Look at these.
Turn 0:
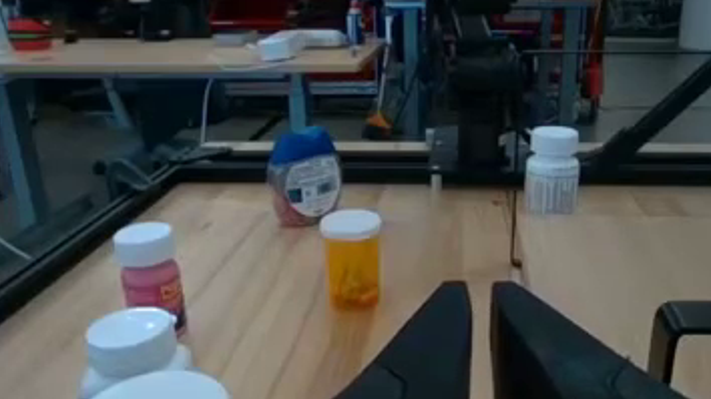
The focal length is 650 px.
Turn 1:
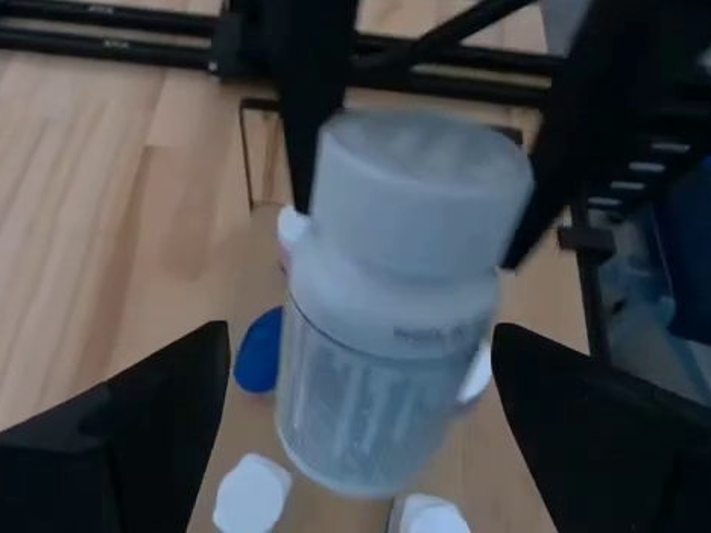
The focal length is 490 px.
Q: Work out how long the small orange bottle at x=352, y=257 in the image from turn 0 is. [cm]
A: Approx. 7 centimetres.
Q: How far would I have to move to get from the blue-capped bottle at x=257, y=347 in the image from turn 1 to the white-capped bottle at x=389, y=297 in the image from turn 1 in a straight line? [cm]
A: Approx. 24 centimetres.
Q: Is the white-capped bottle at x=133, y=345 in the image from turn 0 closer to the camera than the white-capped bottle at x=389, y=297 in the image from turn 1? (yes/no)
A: No.
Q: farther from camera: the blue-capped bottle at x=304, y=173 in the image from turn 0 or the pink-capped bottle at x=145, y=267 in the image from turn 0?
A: The blue-capped bottle.
